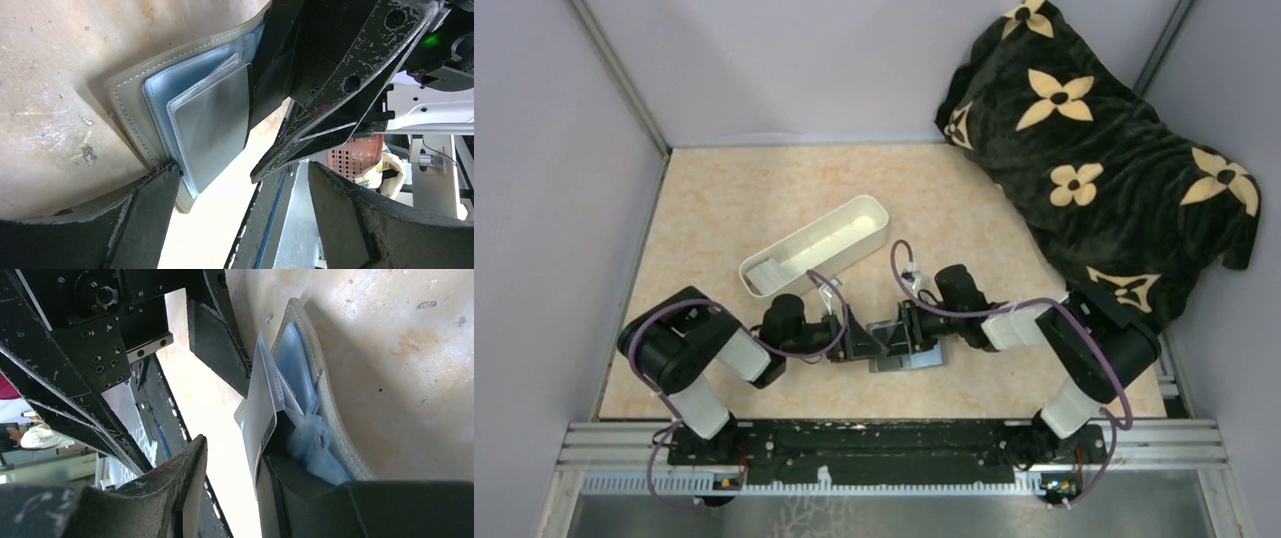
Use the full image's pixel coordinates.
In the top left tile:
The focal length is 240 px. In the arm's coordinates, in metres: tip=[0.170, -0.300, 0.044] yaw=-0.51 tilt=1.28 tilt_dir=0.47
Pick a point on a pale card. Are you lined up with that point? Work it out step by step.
Pale card: pixel (215, 117)
Going straight down, the gripper lands at: (240, 165)
Gap right in the picture ≈ -0.018 m
Gap up in the picture ≈ 0.028 m
Picture right, in the arm's axes = (cos(yaw), sin(yaw)) = (cos(-0.51), sin(-0.51)) = (0.873, -0.488)
Picture up, in the arm's axes = (-sin(yaw), cos(yaw)) = (0.488, 0.873)
Move = gap right × picture right + gap up × picture up = -0.018 × (0.873, -0.488) + 0.028 × (0.488, 0.873) = (-0.002, 0.033) m
Target = tip + move = (0.170, -0.300) + (-0.002, 0.033) = (0.168, -0.267) m
Distance to move = √((-0.002)² + 0.033²) = 0.033 m
Lined up (within 0.02 m)? 0.033 ≥ 0.02, so no
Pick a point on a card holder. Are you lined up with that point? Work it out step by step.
Card holder: pixel (125, 107)
Going straight down, the gripper lands at: (240, 165)
Gap right in the picture ≈ -0.061 m
Gap up in the picture ≈ 0.030 m
Picture right, in the arm's axes = (cos(yaw), sin(yaw)) = (cos(-0.51), sin(-0.51)) = (0.873, -0.488)
Picture up, in the arm's axes = (-sin(yaw), cos(yaw)) = (0.488, 0.873)
Move = gap right × picture right + gap up × picture up = -0.061 × (0.873, -0.488) + 0.030 × (0.488, 0.873) = (-0.039, 0.056) m
Target = tip + move = (0.170, -0.300) + (-0.039, 0.056) = (0.131, -0.244) m
Distance to move = √((-0.039)² + 0.056²) = 0.068 m
Lined up (within 0.02 m)? 0.068 ≥ 0.02, so no
